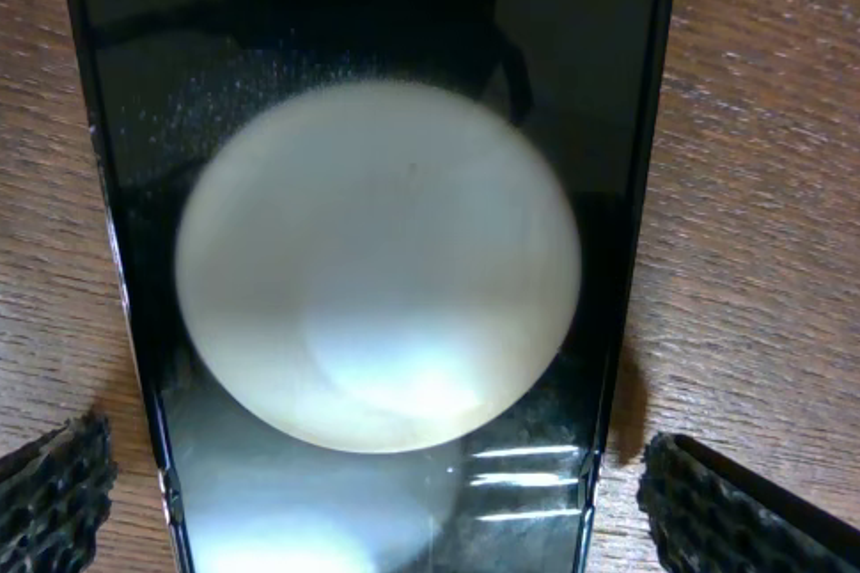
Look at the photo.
the phone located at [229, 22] left-right offset relative to the gripper = left: 0.020 metres
fingertip advance needed to reach the phone = 0.009 metres
